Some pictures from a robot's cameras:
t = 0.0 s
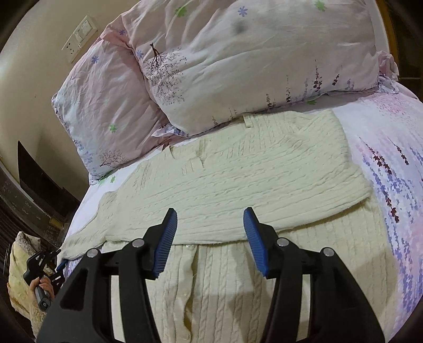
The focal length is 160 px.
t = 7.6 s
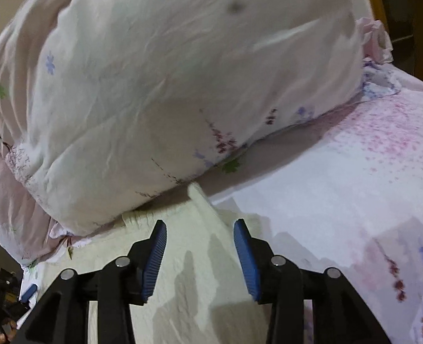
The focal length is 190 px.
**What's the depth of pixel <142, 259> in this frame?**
Around 3 inches

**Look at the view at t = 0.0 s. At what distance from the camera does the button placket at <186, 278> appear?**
Around 6 inches

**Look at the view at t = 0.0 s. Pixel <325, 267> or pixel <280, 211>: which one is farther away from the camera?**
Pixel <280, 211>

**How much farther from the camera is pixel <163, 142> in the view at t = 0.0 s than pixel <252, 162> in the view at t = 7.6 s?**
8 inches

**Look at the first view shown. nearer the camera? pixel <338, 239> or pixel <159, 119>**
Pixel <338, 239>

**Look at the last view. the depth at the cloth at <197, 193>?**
Around 8 inches

